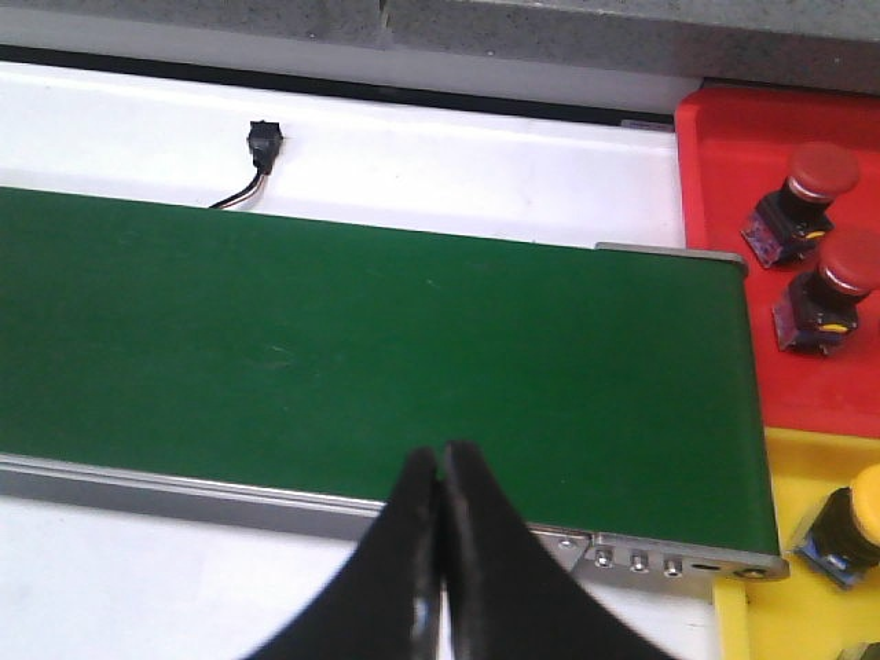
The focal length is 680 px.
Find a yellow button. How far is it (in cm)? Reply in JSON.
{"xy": [866, 484], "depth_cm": 28.6}
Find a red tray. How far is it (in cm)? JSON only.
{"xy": [737, 134], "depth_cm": 48.4}
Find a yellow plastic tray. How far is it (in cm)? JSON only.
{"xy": [799, 618], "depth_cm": 32.5}
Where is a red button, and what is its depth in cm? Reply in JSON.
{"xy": [822, 168], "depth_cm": 37.4}
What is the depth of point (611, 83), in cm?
47.8
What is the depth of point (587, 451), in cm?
29.9
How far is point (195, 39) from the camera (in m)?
0.50
